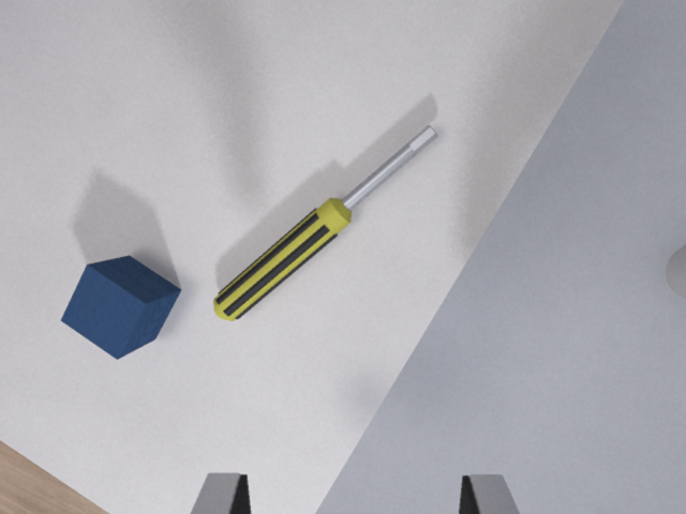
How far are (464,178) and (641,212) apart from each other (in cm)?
71.5

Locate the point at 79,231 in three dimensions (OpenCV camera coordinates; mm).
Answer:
(-118, -11, 222)

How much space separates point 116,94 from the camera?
0.209 m

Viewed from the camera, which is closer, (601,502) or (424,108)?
(424,108)

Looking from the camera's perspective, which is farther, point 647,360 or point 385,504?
point 385,504

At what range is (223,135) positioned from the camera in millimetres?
202

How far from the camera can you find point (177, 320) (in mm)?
218

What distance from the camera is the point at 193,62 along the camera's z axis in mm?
201

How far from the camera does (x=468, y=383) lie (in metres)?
0.856

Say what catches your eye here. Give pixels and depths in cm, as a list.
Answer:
- block [120,305]: 19.2 cm
- screwdriver [308,238]: 18.8 cm

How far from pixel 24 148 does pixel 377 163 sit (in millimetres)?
160

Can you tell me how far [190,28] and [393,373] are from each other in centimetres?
16.2

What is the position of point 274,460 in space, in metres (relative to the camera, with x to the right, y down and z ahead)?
(-0.030, 0.090, 0.218)

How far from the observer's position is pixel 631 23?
73.4 centimetres

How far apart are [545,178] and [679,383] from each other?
0.392 metres

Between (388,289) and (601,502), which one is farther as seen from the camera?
(601,502)

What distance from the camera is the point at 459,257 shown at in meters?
0.191

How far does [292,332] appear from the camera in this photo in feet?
0.683
